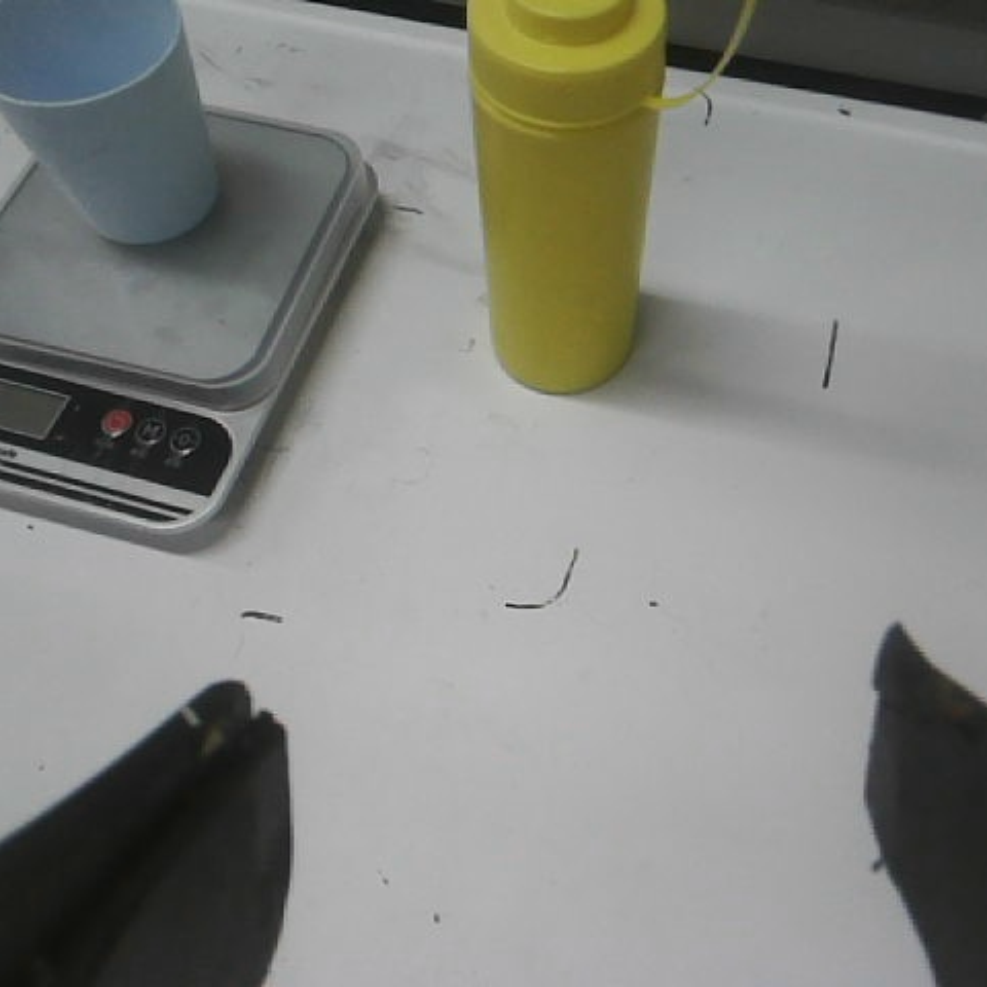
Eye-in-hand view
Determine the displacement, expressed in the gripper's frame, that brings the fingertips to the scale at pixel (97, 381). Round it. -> Move 19 cm to the left, 4 cm down and 30 cm forward.
